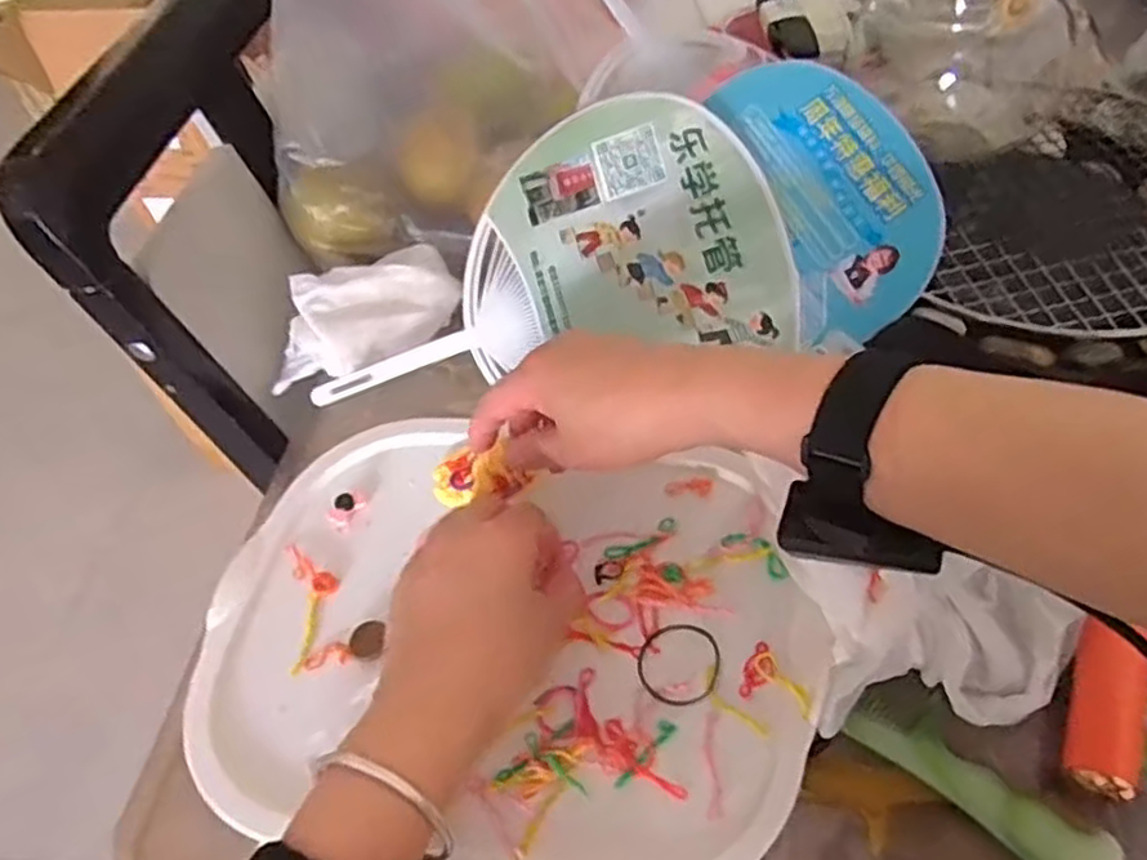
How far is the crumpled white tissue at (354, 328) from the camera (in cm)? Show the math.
Edge pixels: (288, 337), (460, 287)
Physical size ≈ 12.1 cm
Apparent size = √((460 − 288)² + (337 − 287)²) = 179 px
Focal length ≈ 830 px
Depth = focal length × physical size / apparent size = 830 × 12.1 / 179 = 56.1 cm
